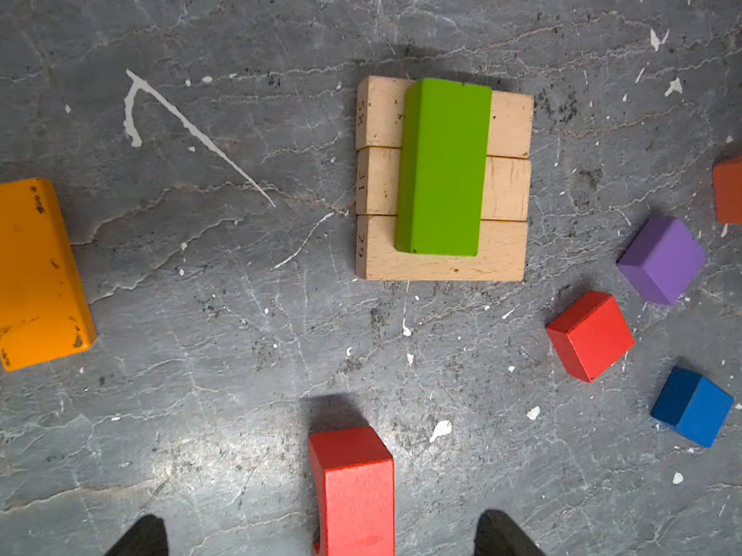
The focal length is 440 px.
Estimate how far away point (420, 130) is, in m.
0.162
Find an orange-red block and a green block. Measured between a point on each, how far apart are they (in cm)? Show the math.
Orange-red block: at (352, 462), depth ≈ 17.6 cm
Green block: at (449, 107), depth ≈ 16.3 cm
Difference in the image plane ≈ 13.1 cm
Depth difference = 17.6 − 16.3 = 1.3 cm
Straight-line distance = √(difference in the image plane² + depth difference²) = √(13.1² + 1.3²) = 13.2 cm
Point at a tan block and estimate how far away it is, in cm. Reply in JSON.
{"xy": [505, 187], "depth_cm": 19.0}
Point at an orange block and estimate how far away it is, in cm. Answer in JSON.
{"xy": [9, 220], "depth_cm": 14.8}
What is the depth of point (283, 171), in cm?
18.1
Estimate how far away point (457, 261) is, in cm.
18.9
